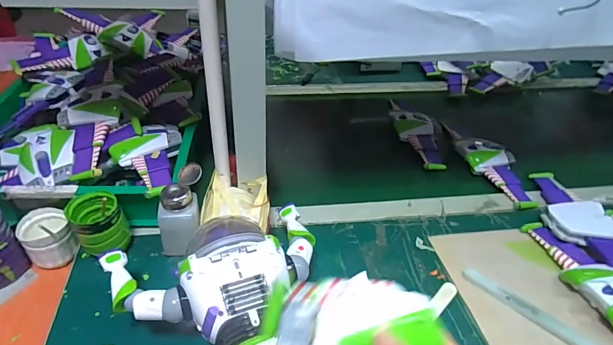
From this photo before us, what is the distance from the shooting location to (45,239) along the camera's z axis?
470 millimetres

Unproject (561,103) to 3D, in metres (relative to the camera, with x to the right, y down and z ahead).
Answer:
(0.757, -0.204, 1.183)

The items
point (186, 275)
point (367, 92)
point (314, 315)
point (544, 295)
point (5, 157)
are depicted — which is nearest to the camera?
point (314, 315)

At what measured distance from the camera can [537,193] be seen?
70.5cm

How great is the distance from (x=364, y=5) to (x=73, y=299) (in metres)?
0.500

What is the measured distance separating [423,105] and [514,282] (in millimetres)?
533

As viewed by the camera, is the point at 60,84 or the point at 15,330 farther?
the point at 60,84

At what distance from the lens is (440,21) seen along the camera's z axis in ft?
1.479

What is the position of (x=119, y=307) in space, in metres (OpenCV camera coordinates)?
(-0.202, 0.145, 0.392)

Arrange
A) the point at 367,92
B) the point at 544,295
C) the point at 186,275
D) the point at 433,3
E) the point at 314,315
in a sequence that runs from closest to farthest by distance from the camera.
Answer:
the point at 314,315 < the point at 186,275 < the point at 433,3 < the point at 544,295 < the point at 367,92

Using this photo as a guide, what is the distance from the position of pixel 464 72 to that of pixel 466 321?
737 millimetres

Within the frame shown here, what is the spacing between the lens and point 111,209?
1.551 ft

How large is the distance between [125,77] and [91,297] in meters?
0.428

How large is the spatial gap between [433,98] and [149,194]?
2.446 ft

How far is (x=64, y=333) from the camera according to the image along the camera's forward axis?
0.425 meters

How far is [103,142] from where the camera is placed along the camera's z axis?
56.6cm

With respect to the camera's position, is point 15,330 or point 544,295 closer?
point 15,330

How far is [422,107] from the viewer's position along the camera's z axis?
0.977 m

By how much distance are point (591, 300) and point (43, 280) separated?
738mm

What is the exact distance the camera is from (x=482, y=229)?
63.1 centimetres

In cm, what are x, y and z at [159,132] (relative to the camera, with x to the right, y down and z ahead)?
(-23.8, -6.5, 60.5)

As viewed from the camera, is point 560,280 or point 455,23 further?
point 560,280

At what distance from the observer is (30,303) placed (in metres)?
0.460
